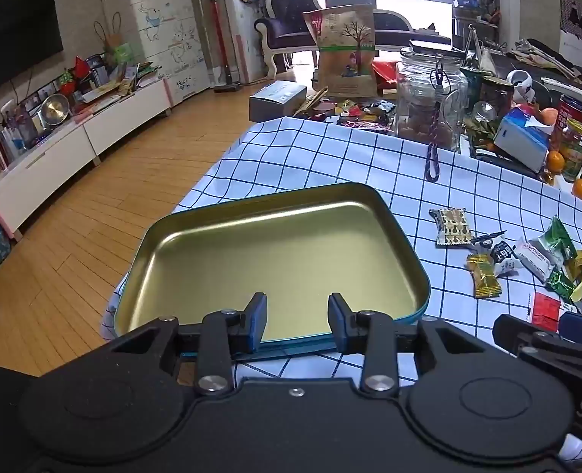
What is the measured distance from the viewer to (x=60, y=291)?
0.734m

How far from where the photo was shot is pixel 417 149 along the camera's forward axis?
381 mm

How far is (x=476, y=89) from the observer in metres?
0.457

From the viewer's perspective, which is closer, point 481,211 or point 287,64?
point 481,211

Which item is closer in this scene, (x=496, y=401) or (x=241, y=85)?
(x=496, y=401)

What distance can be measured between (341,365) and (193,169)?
1.129 meters

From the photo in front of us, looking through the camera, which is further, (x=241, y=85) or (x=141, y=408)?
(x=241, y=85)

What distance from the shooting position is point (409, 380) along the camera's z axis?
0.203 meters

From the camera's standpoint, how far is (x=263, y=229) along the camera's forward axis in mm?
366

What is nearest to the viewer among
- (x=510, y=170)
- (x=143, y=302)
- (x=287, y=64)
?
(x=143, y=302)

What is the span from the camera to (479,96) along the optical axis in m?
0.468

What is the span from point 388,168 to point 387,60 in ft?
1.478

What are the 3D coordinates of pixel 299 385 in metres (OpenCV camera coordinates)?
(0.002, 0.035, 0.061)

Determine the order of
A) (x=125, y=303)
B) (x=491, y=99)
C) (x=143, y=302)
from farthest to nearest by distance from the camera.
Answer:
1. (x=491, y=99)
2. (x=143, y=302)
3. (x=125, y=303)

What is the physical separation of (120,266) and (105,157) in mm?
1168

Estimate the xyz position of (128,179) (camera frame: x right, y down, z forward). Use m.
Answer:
(-0.810, -0.282, 1.225)

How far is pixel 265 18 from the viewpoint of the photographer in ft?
6.118

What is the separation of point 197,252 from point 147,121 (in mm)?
2032

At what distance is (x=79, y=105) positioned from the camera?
1.395m

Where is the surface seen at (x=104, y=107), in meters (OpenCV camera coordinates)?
(-1.204, -0.818, 1.392)

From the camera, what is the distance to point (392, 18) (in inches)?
73.75

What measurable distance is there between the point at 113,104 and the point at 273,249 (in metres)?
1.792

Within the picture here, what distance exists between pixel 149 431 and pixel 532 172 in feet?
1.830
